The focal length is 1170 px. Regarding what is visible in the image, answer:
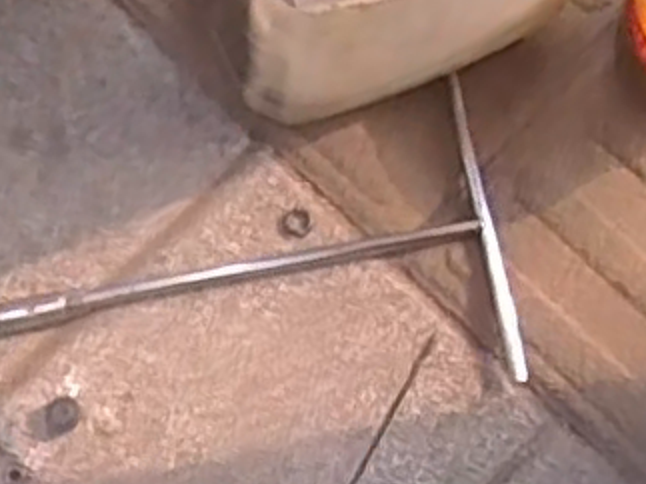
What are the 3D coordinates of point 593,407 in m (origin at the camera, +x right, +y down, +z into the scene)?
(0.160, 0.098, 0.707)

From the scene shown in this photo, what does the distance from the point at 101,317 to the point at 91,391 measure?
0.04m

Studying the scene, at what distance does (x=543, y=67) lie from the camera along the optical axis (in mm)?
744

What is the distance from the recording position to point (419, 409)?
706 mm

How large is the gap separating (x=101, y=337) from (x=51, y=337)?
0.03 metres

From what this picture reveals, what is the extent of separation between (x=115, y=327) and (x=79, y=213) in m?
0.07

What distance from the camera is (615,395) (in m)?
0.71

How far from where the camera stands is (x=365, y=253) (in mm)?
725

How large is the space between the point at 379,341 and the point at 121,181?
7.35 inches

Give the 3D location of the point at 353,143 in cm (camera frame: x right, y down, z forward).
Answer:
(1.8, -6.1, 73.4)

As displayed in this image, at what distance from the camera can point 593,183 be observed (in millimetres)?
740

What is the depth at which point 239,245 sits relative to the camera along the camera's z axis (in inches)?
28.43

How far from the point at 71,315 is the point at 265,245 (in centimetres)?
12.6

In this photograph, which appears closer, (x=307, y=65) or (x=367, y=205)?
(x=307, y=65)

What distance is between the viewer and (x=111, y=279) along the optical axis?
2.330ft

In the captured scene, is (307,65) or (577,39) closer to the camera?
(307,65)

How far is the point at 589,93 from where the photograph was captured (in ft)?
2.46

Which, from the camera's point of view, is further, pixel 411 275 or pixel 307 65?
pixel 411 275

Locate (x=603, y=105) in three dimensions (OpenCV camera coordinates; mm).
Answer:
(173, -85, 748)

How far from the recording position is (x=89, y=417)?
694mm

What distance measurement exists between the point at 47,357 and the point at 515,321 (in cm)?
28.3
